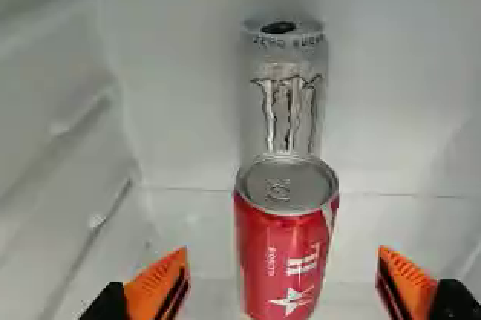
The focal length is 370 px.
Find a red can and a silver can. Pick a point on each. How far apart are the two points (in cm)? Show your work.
Red can: pixel (287, 193), depth ≈ 18.1 cm
Silver can: pixel (284, 74), depth ≈ 23.5 cm
Offset across the image ≈ 7.7 cm
Depth offset = 23.5 − 18.1 = 5.4 cm
Straight-line distance = √(offset across the image² + depth offset²) = √(7.7² + 5.4²) = 9.4 cm
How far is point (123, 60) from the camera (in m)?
0.302
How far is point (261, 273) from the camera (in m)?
0.198
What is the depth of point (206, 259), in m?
0.425
